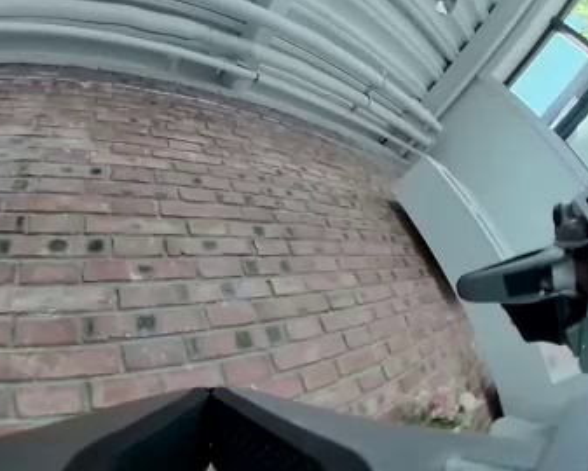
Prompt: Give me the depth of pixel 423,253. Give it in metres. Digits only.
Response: 1.377

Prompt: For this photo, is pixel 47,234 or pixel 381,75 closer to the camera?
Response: pixel 47,234

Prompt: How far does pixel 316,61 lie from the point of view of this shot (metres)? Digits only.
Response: 1.389

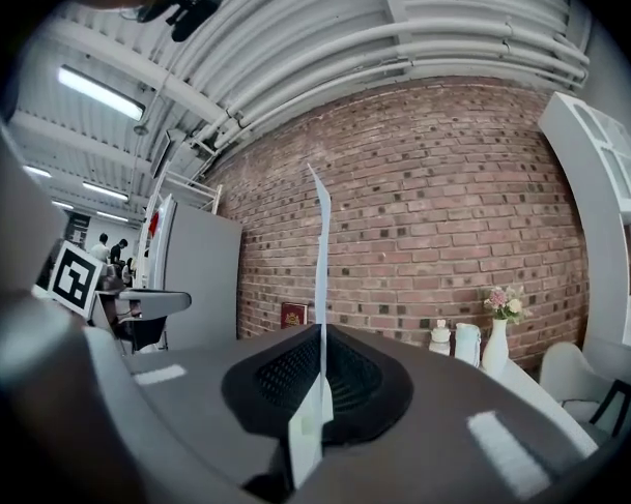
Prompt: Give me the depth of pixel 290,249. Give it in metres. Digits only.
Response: 0.945

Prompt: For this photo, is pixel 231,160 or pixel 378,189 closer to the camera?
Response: pixel 378,189

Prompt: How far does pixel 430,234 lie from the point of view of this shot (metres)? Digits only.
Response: 0.577

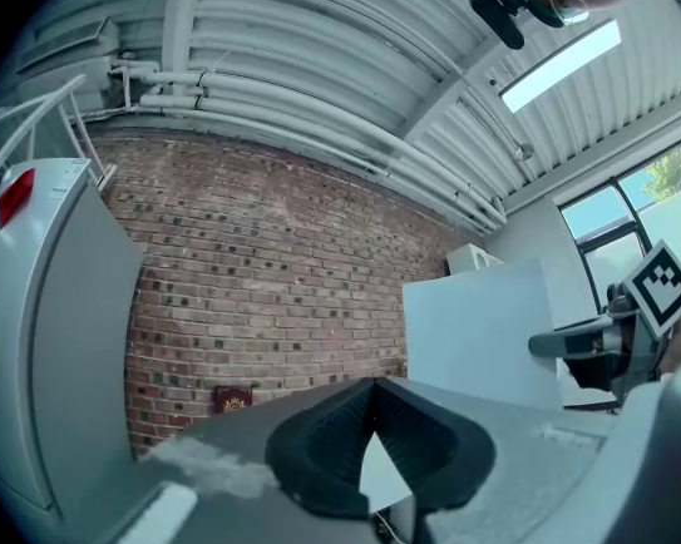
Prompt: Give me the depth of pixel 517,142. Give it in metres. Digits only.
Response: 1.216

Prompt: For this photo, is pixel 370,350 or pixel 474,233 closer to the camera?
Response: pixel 370,350

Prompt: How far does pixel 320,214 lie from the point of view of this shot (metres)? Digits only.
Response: 1.238

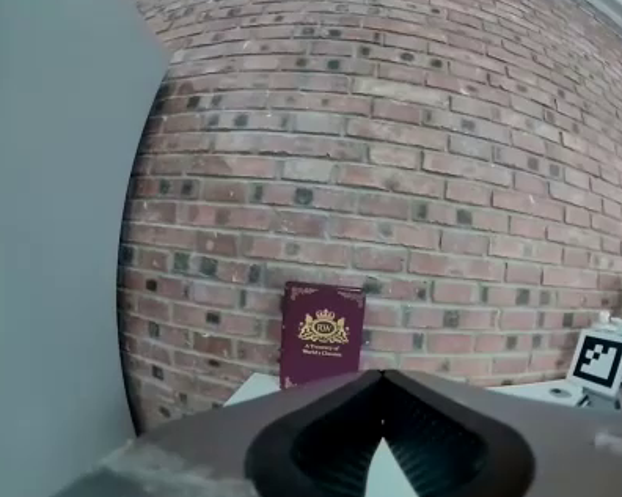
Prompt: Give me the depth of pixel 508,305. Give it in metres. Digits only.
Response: 0.418

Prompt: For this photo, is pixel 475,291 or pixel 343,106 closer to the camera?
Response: pixel 475,291

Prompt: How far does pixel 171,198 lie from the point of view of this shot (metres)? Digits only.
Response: 0.571

